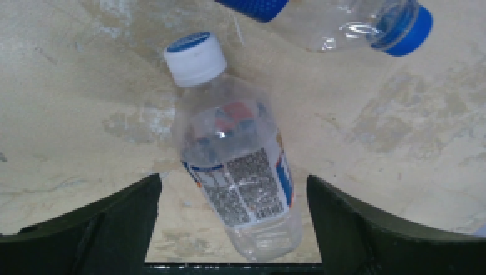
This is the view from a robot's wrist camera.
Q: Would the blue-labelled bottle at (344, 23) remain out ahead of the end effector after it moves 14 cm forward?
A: Nope.
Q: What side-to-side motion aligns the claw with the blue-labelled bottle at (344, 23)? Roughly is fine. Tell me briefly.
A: Around 7 cm right.
